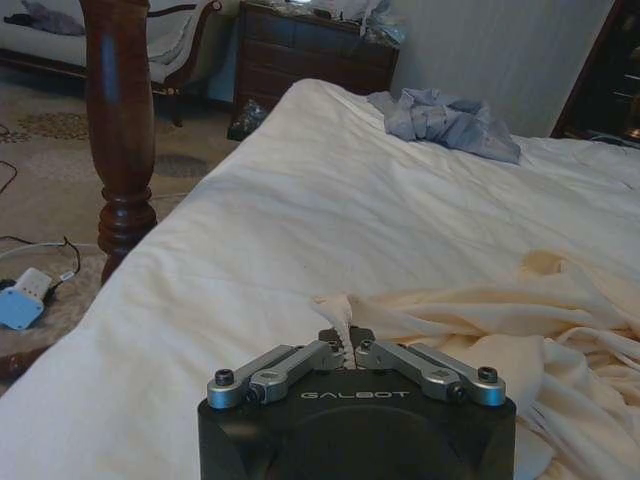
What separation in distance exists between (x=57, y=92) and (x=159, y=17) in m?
0.995

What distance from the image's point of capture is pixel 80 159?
6.710ft

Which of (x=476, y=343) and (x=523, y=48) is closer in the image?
(x=476, y=343)

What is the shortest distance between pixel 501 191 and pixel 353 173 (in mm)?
321

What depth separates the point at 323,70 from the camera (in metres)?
2.900

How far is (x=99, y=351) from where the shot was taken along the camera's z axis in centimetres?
26.9

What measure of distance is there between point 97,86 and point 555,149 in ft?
5.227

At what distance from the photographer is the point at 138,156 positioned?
2.078 ft

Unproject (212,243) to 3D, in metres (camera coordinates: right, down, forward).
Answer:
(-0.117, -0.002, 0.420)

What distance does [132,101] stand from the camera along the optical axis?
0.595 meters

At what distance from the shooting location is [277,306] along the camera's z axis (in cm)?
34.9

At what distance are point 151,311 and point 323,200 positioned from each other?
317mm

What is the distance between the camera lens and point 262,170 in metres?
0.636

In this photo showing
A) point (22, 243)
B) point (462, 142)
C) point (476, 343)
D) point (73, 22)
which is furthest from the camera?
point (73, 22)

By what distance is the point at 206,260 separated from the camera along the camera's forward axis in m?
0.390

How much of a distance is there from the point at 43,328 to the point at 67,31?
3037mm

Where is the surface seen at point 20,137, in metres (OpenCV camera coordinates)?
(-1.660, -0.594, 2.149)

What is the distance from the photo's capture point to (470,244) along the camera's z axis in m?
0.546

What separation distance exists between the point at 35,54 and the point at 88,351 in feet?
10.943

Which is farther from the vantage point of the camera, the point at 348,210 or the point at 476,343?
the point at 348,210

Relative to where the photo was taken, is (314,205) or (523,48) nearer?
(314,205)

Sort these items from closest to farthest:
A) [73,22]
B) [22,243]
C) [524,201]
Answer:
1. [524,201]
2. [22,243]
3. [73,22]

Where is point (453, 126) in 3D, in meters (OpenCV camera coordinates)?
(0.359, -0.325, 1.073)
